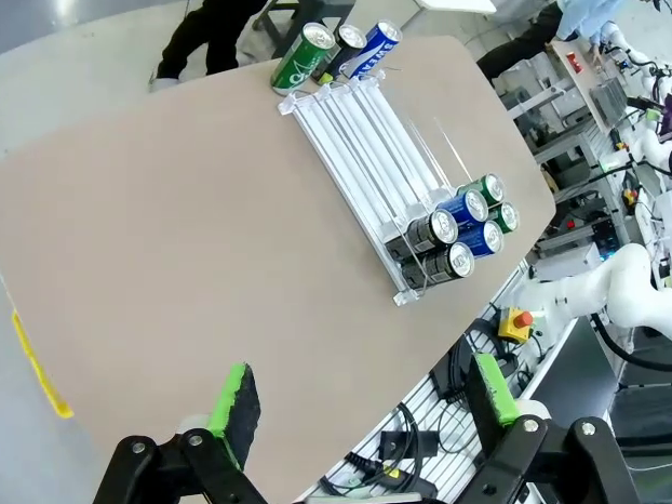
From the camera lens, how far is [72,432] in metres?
0.964

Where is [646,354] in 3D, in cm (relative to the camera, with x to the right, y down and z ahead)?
(293.2, 94.7, 276.4)

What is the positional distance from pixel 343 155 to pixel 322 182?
68 millimetres

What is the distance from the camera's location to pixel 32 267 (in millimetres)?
369

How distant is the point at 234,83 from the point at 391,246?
1.189 ft

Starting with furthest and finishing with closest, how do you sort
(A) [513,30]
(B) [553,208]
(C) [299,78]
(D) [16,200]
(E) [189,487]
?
(A) [513,30] > (B) [553,208] > (C) [299,78] > (D) [16,200] > (E) [189,487]

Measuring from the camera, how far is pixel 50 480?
865 millimetres

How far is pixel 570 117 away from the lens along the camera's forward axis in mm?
3606

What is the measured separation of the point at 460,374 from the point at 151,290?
0.695 m

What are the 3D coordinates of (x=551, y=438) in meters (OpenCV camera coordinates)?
(0.063, 0.054, 0.093)

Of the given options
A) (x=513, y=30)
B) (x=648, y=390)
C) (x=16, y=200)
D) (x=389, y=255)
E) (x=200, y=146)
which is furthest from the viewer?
(x=513, y=30)

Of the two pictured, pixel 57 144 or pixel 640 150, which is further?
pixel 640 150

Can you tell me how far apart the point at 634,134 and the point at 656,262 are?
39.61 inches

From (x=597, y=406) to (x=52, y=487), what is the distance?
6.094 feet

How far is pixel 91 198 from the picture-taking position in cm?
42.5

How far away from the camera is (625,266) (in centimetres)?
75.4

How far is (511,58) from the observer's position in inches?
90.46

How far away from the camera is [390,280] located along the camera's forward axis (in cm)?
63.3

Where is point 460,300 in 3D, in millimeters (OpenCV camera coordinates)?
(235, 90, 710)

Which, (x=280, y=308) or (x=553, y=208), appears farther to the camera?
(x=553, y=208)

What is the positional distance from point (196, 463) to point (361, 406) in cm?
49.8

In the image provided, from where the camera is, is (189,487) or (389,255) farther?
(389,255)

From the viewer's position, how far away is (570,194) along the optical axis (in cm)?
210.3
